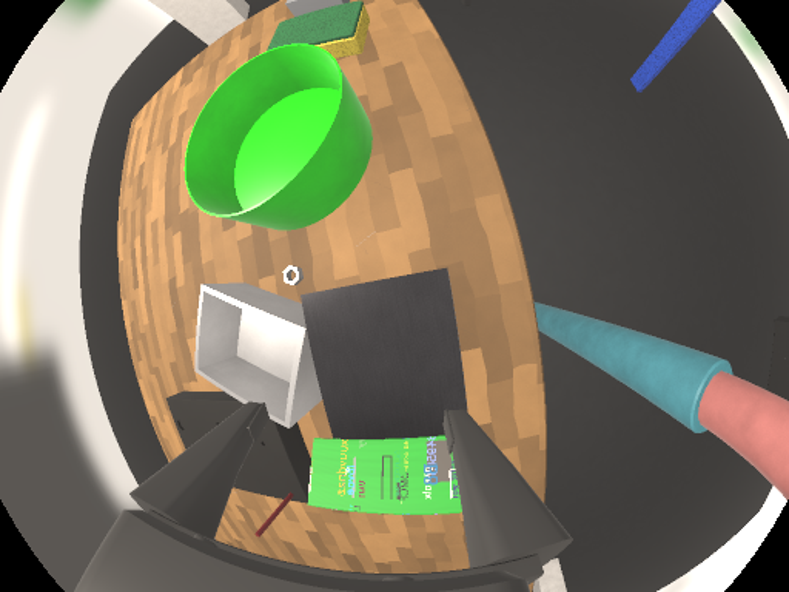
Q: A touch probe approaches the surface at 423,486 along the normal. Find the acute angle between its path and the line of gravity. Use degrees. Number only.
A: 42
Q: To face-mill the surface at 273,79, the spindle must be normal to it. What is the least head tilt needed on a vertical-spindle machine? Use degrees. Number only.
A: 89
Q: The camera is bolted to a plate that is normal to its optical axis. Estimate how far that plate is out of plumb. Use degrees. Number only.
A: 78
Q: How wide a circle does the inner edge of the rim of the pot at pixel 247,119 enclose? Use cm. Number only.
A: 15.8
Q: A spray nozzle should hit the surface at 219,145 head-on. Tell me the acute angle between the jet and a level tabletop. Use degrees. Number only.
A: 1
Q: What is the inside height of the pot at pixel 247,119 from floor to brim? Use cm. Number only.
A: 7.0
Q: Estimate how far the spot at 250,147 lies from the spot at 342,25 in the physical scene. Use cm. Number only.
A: 16.8
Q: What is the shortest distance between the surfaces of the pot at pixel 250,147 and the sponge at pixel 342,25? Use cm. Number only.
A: 4.7
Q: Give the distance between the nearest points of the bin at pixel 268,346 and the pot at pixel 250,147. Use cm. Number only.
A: 5.9
